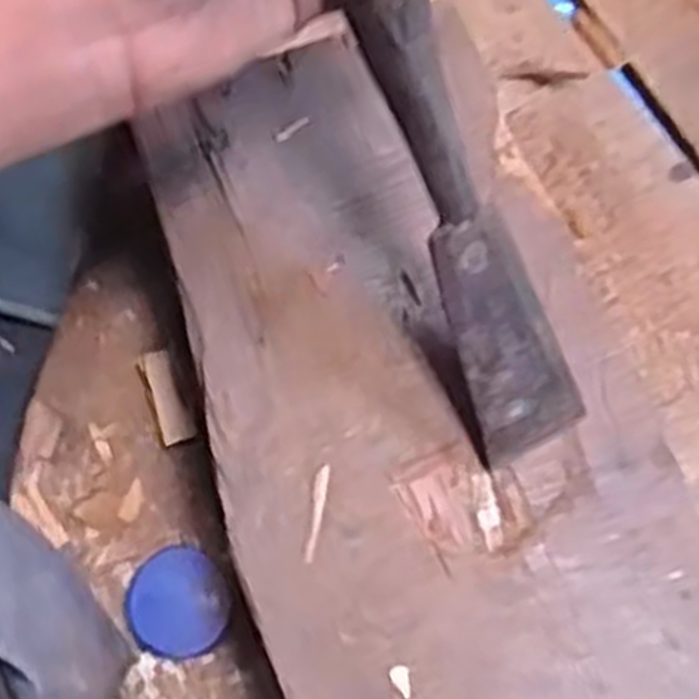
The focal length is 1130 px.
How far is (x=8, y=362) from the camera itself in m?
0.39

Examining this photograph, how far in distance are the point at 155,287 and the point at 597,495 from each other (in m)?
0.20

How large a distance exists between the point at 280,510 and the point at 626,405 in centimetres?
11.7

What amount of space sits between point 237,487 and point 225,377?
0.115ft

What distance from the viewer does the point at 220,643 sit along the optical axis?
0.44 meters

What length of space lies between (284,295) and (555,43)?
21.1cm

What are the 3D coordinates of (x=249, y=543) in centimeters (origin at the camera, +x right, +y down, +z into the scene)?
(-3.2, 6.0, 36.3)

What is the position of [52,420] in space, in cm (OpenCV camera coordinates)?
(-11.8, 2.8, 44.7)

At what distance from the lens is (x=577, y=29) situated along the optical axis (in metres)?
0.51

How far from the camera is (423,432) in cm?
37.4

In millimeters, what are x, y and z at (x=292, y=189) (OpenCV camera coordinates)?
(-20, -55, 385)

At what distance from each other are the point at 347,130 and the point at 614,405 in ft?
0.42

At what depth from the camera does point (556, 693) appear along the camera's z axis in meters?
0.37

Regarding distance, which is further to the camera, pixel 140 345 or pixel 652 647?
pixel 140 345

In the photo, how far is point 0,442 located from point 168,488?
0.254 ft

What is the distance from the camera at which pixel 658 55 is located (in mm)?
515

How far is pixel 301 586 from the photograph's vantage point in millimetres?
362

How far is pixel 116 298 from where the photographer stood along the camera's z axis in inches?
18.08

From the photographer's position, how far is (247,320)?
14.75 inches
